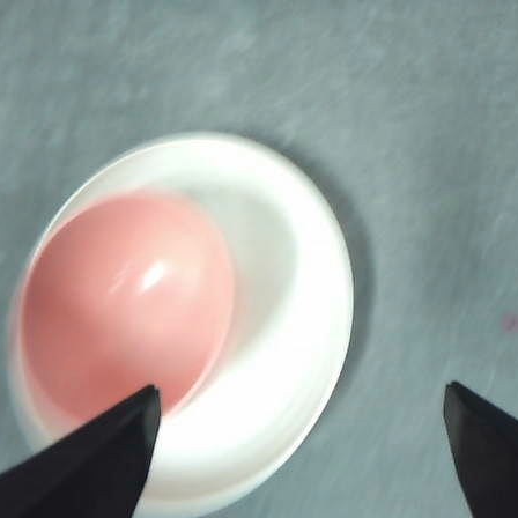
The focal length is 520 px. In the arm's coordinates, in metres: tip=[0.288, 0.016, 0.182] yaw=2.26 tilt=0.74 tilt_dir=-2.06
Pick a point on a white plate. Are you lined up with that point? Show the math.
White plate: pixel (263, 398)
Spot straight below the gripper: (402, 422)
Offset right in the picture ≈ -0.073 m
Offset up in the picture ≈ 0.012 m
Picture right, in the arm's axes = (cos(yaw), sin(yaw)) = (cos(2.26), sin(2.26)) = (-0.636, 0.772)
Picture up, in the arm's axes = (-sin(yaw), cos(yaw)) = (-0.772, -0.636)
Move = offset right × picture right + offset up × picture up = -0.073 × (-0.636, 0.772) + 0.012 × (-0.772, -0.636) = (0.037, -0.064) m
New position = tip + move = (0.288, 0.016) + (0.037, -0.064) = (0.325, -0.048) m
Distance to move = √(0.037² + (-0.064)²) = 0.074 m
Lined up (within 0.02 m)? 0.074 ≥ 0.02, so no
